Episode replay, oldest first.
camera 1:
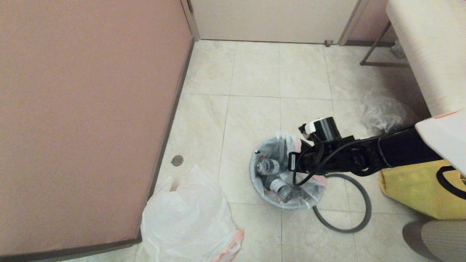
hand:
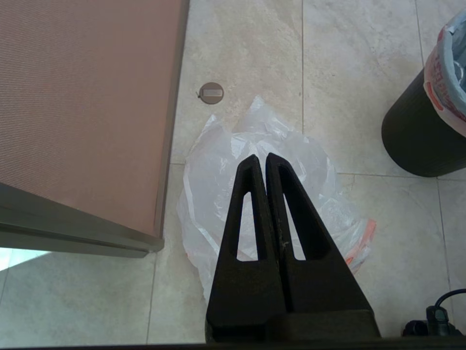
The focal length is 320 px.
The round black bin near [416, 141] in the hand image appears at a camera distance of 627 millimeters.
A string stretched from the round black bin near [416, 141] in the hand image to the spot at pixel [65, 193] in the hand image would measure 621 millimeters.
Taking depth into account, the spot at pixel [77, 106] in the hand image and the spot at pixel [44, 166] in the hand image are 75 millimeters apart.
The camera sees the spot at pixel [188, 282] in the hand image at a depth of 644 millimeters.
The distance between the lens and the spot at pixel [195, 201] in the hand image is 523 millimeters.
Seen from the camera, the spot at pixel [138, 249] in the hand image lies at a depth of 509 millimeters.
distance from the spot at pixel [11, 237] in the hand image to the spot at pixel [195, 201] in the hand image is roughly 285 millimeters
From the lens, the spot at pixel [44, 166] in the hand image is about 249 millimeters away.
